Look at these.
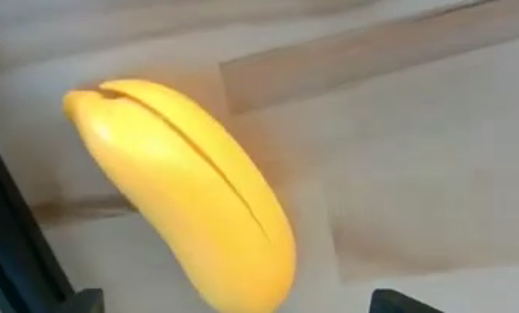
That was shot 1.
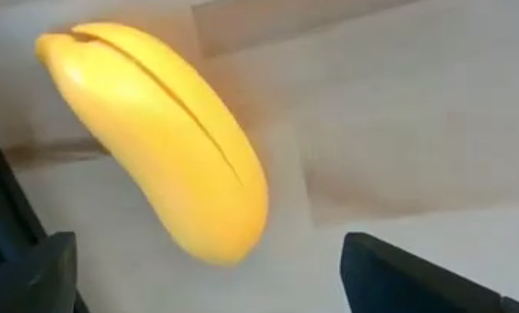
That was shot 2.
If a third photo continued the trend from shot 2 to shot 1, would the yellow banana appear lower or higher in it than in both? lower
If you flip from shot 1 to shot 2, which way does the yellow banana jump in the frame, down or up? up
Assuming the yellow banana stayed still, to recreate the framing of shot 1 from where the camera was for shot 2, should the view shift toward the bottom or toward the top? toward the top
